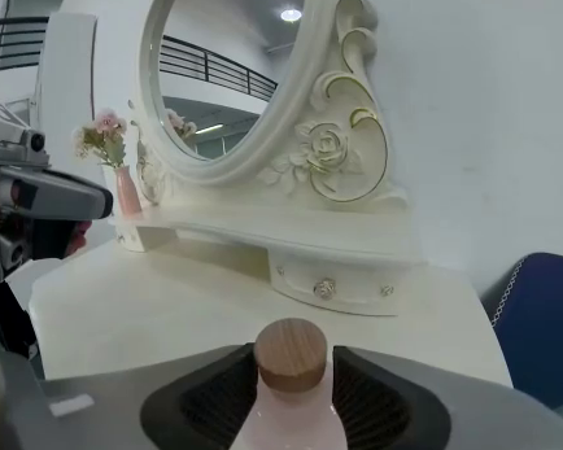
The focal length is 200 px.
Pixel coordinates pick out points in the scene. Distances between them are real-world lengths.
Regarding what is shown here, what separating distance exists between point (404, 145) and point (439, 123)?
2.32 inches

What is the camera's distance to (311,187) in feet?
1.024

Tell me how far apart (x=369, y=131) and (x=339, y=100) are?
62mm

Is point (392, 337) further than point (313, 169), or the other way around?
point (313, 169)

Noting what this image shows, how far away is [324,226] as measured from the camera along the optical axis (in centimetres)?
24.7

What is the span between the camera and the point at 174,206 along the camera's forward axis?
48.2 cm

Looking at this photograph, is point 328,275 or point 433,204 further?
point 433,204

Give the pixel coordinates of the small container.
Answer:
[292,427]

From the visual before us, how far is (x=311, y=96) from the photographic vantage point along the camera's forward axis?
26.6 cm

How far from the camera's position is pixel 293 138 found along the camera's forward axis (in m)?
0.303

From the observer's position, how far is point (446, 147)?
0.702 ft

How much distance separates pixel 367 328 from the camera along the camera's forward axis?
0.192 metres

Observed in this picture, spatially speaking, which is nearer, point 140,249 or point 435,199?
point 435,199

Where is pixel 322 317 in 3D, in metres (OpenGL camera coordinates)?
(0.050, -0.112, -0.219)

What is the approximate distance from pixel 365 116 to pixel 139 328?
1.408 ft

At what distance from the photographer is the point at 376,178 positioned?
10.14 inches

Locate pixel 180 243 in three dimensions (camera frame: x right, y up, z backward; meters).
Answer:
(-0.261, -0.042, -0.480)

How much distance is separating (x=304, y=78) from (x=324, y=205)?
197 millimetres
